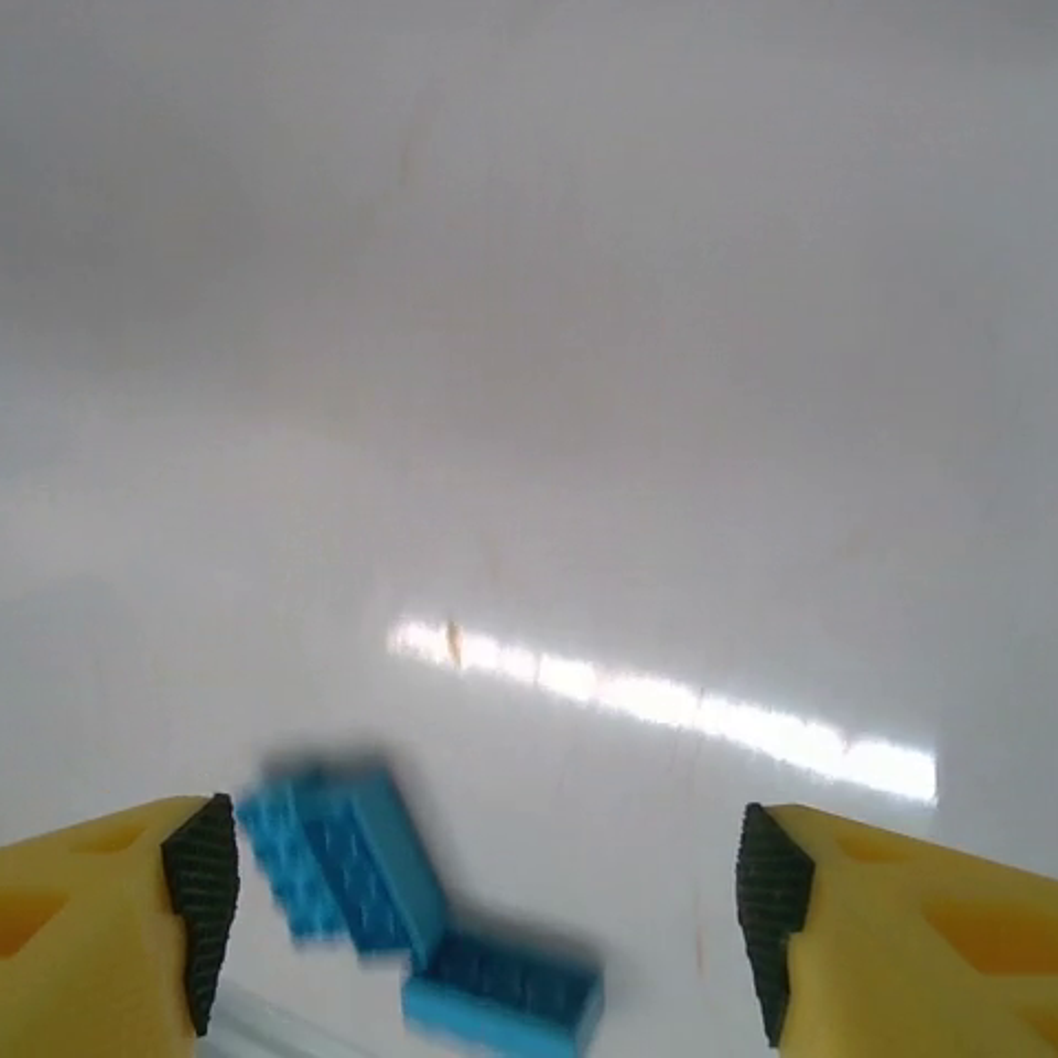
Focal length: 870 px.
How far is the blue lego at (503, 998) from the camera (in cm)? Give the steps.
Physical size ≈ 6.4 cm
Endpoints: (414, 973), (596, 1025)
Size in the image = √((596 - 414)² + (1025 - 973)²) = 189 px
Depth = focal length · physical size / size in the image = 870 · 6.4 / 189 = 29.5 cm
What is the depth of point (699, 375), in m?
0.231
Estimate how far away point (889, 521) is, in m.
0.220
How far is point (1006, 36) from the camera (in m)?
0.185
